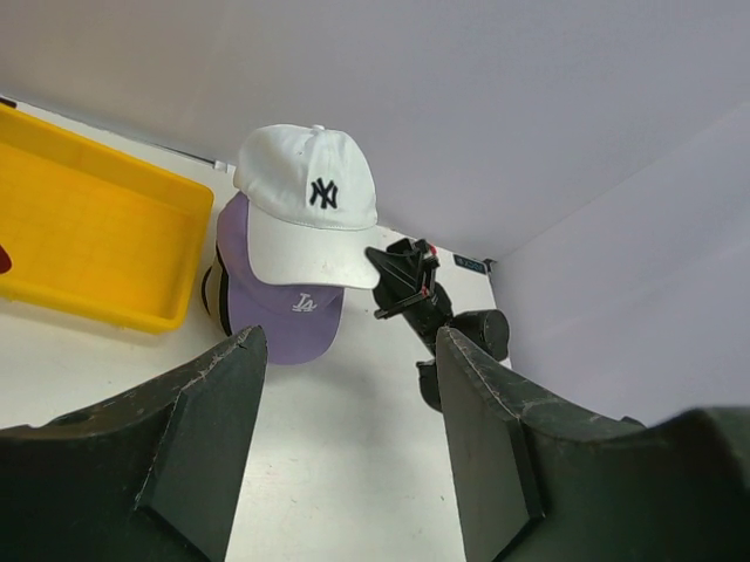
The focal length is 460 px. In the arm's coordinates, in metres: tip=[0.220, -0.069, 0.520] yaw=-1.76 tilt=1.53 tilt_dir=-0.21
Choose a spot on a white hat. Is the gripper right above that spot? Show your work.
White hat: at (307, 193)
Where the gripper would land: (87, 533)
Offset right in the picture: about 0.077 m
Offset up in the picture: about 0.317 m
Picture right, in the arm's axes = (cos(yaw), sin(yaw)) = (cos(-1.76), sin(-1.76)) = (-0.188, -0.982)
Picture up, in the arm's axes = (-sin(yaw), cos(yaw)) = (0.982, -0.188)
Move = offset right * picture right + offset up * picture up = 0.077 * (-0.188, -0.982) + 0.317 * (0.982, -0.188) = (0.297, -0.135) m
Target = tip + move = (0.220, -0.069) + (0.297, -0.135) = (0.517, -0.204) m
Length of the move = sqrt(0.297^2 + (-0.135)^2) = 0.326 m
Lined up (within 0.02 m)? 0.326 >= 0.02, so no
